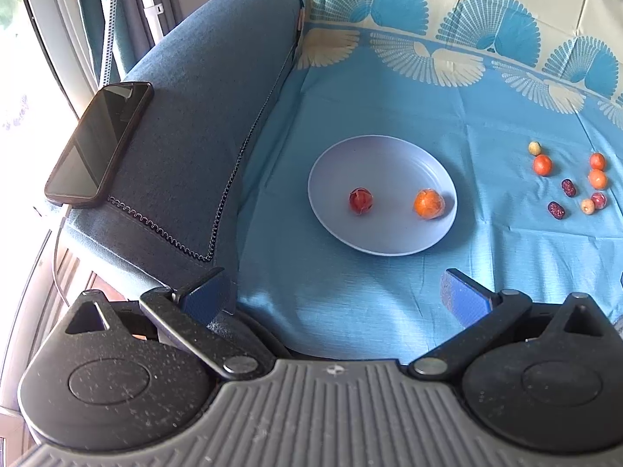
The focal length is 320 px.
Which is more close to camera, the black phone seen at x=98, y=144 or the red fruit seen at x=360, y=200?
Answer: black phone
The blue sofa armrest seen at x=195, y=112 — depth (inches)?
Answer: 12.9
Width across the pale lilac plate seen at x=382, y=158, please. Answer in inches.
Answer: 7.7
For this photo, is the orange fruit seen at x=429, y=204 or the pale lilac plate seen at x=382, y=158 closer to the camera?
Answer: orange fruit
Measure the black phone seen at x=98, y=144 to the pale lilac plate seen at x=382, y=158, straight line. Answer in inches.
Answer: 14.4
